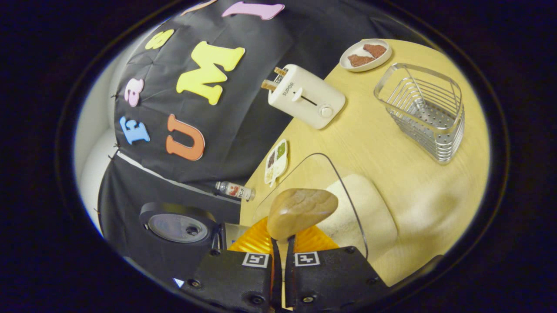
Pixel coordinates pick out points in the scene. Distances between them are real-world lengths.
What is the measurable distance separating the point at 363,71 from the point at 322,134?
0.263m

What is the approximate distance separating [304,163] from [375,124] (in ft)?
0.752

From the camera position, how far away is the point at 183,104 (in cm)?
56.7

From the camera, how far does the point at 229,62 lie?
45.3 centimetres

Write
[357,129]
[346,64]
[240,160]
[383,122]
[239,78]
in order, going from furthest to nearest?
[240,160]
[239,78]
[346,64]
[357,129]
[383,122]

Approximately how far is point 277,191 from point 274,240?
378 mm

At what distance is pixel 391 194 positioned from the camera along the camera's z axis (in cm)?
15.5

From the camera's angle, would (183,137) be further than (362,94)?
Yes

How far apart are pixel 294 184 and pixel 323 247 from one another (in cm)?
32.0

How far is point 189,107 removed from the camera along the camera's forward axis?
584mm

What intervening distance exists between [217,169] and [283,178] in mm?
572

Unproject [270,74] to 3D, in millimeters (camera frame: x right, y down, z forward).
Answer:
(-46, -416, 503)

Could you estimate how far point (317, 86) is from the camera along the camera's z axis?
0.269m

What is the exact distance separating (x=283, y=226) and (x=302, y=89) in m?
0.287

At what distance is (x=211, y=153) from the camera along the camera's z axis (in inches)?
30.52

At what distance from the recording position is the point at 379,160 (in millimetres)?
198

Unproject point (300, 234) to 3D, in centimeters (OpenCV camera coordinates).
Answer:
(1.7, 7.0, 9.7)

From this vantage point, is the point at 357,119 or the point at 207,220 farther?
the point at 207,220

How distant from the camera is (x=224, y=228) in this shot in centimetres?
30.7

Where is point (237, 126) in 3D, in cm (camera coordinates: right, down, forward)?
(-22.0, -18.7, 67.4)

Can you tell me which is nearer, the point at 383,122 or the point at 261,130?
the point at 383,122

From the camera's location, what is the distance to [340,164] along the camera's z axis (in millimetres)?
277

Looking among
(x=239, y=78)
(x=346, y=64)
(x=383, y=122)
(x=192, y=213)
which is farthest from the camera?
(x=239, y=78)
